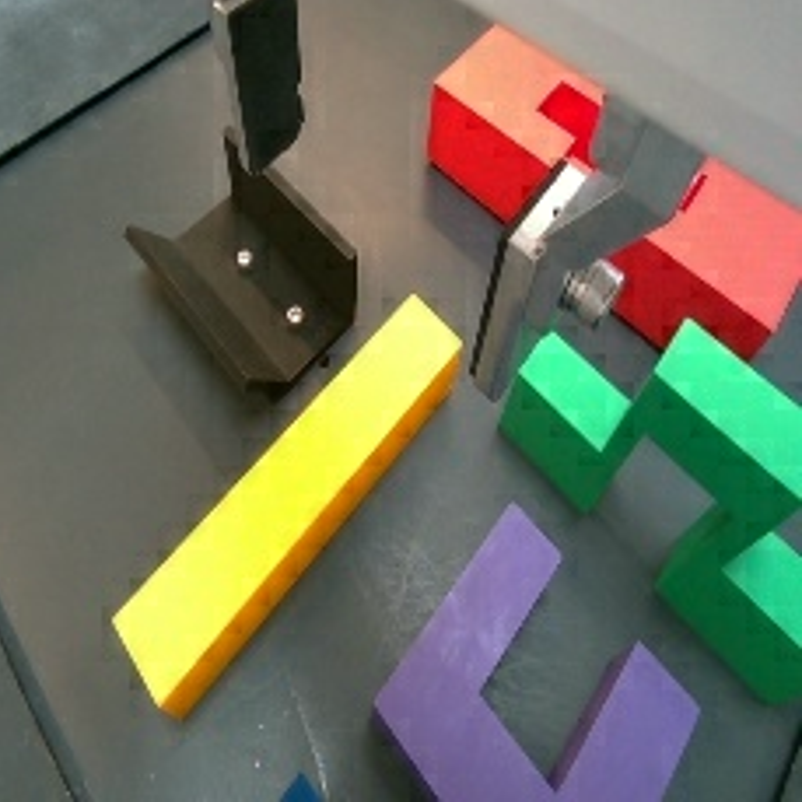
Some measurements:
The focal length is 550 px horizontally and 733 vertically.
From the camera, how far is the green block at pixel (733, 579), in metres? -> Estimated at 0.240 metres.
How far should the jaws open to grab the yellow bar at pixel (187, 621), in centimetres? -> Somewhere near 5.0 centimetres.
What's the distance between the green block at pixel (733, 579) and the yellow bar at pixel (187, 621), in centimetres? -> 24.2 centimetres
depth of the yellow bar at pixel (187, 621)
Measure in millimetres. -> It's about 238 millimetres away.
